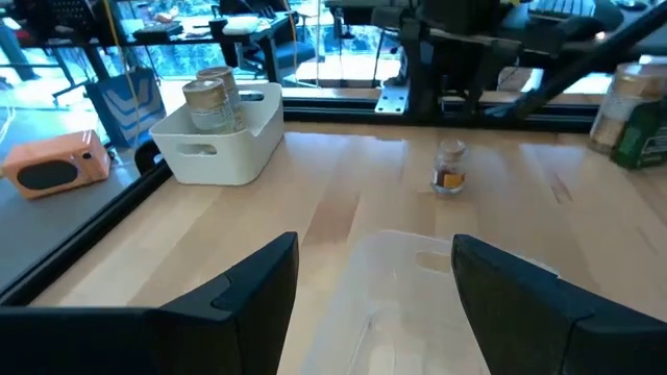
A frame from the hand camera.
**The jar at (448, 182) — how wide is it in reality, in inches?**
~1.4 inches

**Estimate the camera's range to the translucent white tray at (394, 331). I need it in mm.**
~280 millimeters

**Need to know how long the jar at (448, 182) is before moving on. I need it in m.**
~0.066 meters

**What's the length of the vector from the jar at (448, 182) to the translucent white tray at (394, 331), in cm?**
~20.8 centimeters

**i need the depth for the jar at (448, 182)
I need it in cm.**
~41.7 centimeters

